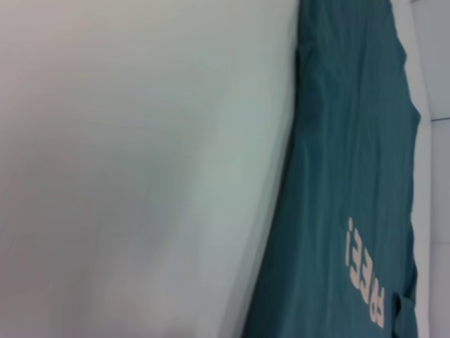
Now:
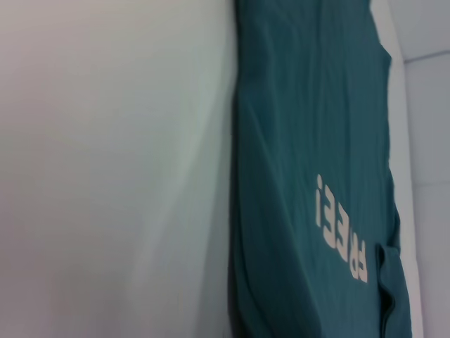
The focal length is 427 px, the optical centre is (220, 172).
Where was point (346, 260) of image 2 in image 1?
[367, 303]
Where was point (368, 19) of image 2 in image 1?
[403, 78]
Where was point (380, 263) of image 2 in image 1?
[396, 312]
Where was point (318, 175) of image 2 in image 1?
[350, 218]
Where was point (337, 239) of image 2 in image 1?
[361, 281]
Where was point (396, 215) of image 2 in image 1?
[414, 267]
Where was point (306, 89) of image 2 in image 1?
[346, 137]
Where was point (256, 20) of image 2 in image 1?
[315, 74]
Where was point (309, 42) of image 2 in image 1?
[351, 95]
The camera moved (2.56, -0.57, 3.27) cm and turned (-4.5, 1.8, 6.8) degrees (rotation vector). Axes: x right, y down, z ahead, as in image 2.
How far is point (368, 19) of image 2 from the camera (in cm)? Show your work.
Same point in image 1: (403, 78)
Lens distortion: small
With the camera's turn undone = (403, 78) rotated by (4.5, -1.8, -6.8) degrees = (377, 23)
Disparity in x = 377 − 368 = 9 px, too small to triangulate
Depth by eye ≈ 71.2 cm
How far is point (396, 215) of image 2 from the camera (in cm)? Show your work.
Same point in image 1: (414, 267)
Lens distortion: small
With the camera's turn undone = (414, 267) rotated by (4.5, -1.8, -6.8) degrees = (403, 209)
Disparity in x = 403 − 396 = 7 px, too small to triangulate
Depth by eye ≈ 65.8 cm
